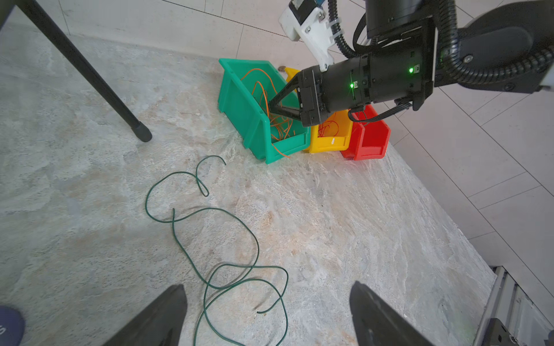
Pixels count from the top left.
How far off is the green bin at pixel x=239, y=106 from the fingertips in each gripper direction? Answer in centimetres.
Left: 5.1 cm, up: 4.6 cm, forward: 28.8 cm
